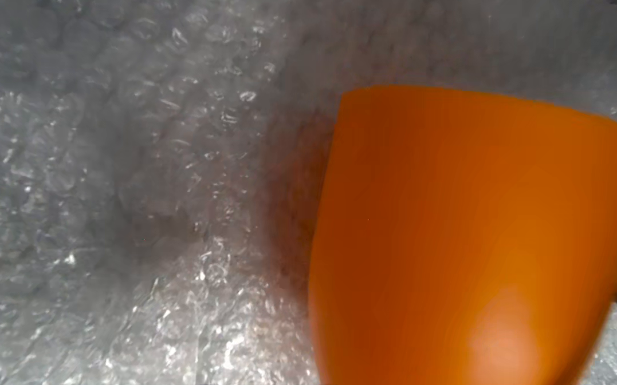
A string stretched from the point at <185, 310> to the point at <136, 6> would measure 96 millimetres.
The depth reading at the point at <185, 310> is 133 millimetres.
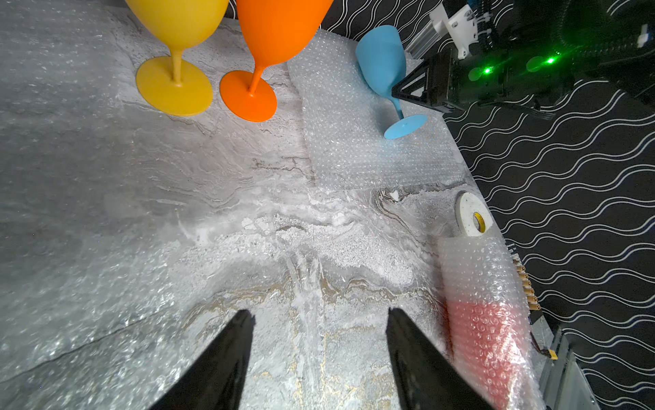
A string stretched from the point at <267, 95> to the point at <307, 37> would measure 118 millimetres.
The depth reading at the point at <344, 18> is 467 millimetres.
